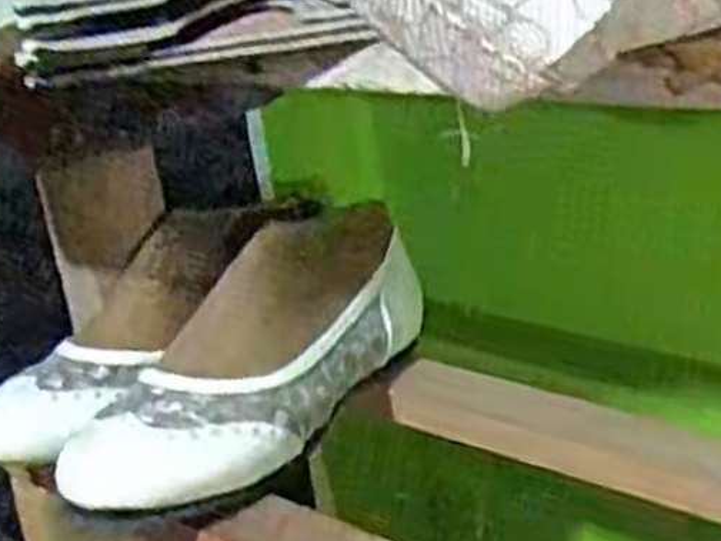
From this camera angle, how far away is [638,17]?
270 millimetres

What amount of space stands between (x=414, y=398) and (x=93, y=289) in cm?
18.9

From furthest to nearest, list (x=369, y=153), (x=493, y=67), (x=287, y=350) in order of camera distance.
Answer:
(x=369, y=153), (x=287, y=350), (x=493, y=67)

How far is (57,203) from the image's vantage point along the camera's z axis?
1.968 feet

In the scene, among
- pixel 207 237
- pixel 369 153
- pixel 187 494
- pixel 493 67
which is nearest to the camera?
pixel 493 67

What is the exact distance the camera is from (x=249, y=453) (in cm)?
49.2

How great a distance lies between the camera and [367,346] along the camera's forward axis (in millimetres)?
568

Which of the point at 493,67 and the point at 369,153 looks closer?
the point at 493,67

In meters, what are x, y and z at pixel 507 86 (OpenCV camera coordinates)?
(0.033, -0.042, 0.248)

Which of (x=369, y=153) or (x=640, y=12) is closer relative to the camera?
(x=640, y=12)

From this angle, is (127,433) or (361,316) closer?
(127,433)

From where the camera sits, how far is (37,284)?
2.142ft

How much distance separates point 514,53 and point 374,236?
366mm

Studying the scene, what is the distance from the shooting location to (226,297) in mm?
524

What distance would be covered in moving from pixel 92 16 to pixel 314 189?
17.97 inches

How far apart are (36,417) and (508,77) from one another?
1.170ft

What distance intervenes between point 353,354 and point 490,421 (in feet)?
0.261

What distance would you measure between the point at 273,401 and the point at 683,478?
0.199 metres

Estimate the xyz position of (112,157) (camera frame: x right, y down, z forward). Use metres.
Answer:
(-0.133, -0.060, 0.594)

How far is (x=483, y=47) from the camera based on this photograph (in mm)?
241

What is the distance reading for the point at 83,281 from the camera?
619 mm

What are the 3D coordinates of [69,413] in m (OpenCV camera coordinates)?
(-0.139, 0.068, 0.533)

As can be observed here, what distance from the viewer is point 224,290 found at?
1.718ft
